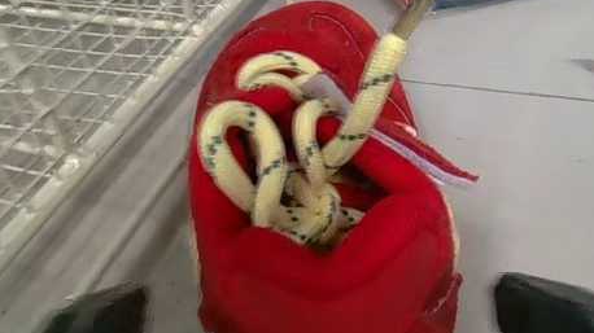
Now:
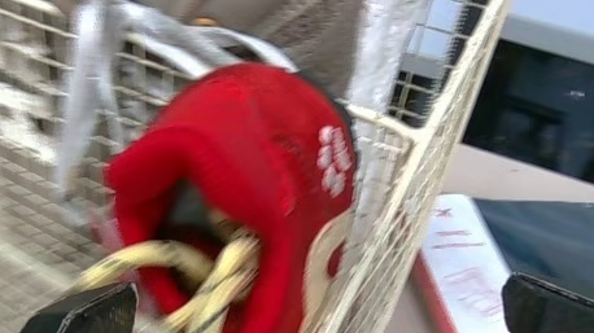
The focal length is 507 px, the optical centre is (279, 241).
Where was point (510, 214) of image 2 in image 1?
out of view
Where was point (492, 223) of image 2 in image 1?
out of view
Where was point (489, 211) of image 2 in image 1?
out of view
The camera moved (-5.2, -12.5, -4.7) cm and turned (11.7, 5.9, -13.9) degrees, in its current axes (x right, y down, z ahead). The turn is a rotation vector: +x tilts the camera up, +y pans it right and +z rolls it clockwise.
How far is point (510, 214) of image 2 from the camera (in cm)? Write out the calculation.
Match in image 1: out of view, so can't triangulate
Depth by eye ≈ 40.5 cm
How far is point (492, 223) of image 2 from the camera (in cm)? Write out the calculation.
Match in image 1: out of view, so can't triangulate
Depth by eye ≈ 39.3 cm
